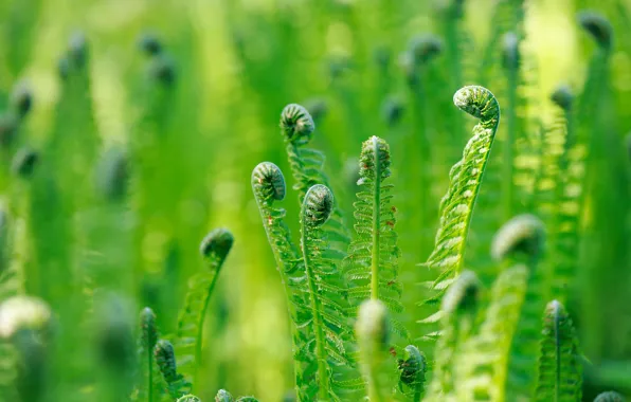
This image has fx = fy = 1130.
Operator: Roughly how far is the green stem at (375, 223) from the fiddlehead at (462, 188) in the actual scene?
Robot: 0.078 metres.
Operator: Could a parallel gripper set to 0.03 metres close around the spiral frond at (519, 237)?
Robot: No.
Operator: Looking at the green stem at (375, 223), how wide is it?
Robot: 0.005 metres.
Operator: Say the depth of the green stem at (375, 223).
Robot: 0.935 metres.
